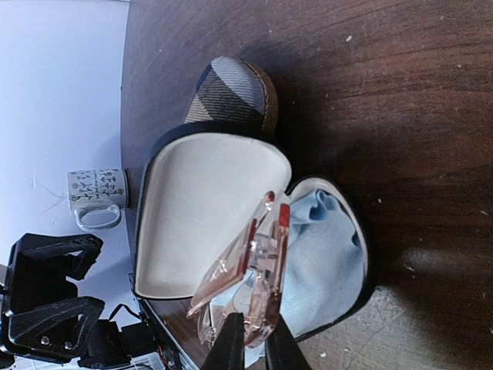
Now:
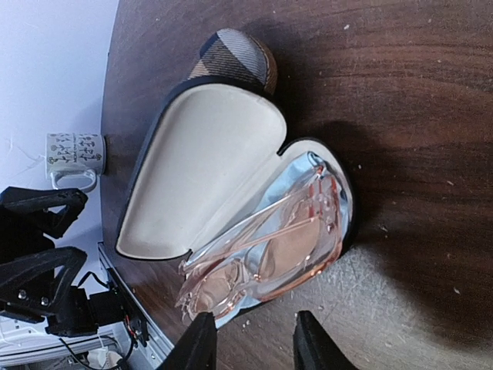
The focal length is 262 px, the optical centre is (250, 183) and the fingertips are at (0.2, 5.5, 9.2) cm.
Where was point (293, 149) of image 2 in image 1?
[302, 187]
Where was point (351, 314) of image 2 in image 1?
[379, 357]
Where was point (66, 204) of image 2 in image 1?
[82, 249]
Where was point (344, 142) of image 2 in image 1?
[360, 174]
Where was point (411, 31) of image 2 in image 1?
[422, 34]
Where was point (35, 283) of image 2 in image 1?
[57, 329]
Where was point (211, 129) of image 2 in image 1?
[208, 175]
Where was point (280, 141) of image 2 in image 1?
[286, 180]
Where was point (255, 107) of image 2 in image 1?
[253, 149]
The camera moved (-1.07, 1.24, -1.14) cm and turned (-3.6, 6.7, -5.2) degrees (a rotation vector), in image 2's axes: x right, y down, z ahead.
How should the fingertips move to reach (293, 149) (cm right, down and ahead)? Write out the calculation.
In image 1: (302, 187)
Lens distortion: small
With the camera's turn undone = (302, 187) rotated by (3.6, -6.7, 5.2) degrees = (271, 174)
Shift in y = 174 - 149 = 25 px
Pixels from centre = 174 - 183 = -9 px
Depth = (focal length * move down - pixels from centre * move ahead) / shift = (262 * 1.24 - (-9) * (-1.14)) / 25 = (324.88 - 10.26) / 25 = 314.62 / 25 = 12.6 cm
Right of the camera = (x - centre x) * depth / focal length = (293 - 250) * 12.6 / 262 = 2.1 cm
Down from the camera = (y - centre y) * depth / focal length = (149 - 183) * 12.6 / 262 = -1.6 cm
Offset = (right, down, depth) - fingertips = (2.1, -1.6, 12.6) - (0.2, 5.5, 9.2) = (1.9, -7.1, 3.4) cm
Between the fingers? no
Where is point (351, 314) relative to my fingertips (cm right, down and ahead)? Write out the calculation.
In image 1: (379, 357)
Lens distortion: too large to triangulate
Depth by eye: about 11.7 cm
Right of the camera: about 5.3 cm
Down from the camera: about 6.8 cm
Offset = (right, down, depth) - fingertips = (5.3, 6.8, 11.7) - (0.2, 5.5, 9.2) = (5.1, 1.3, 2.5) cm
Between the fingers? no
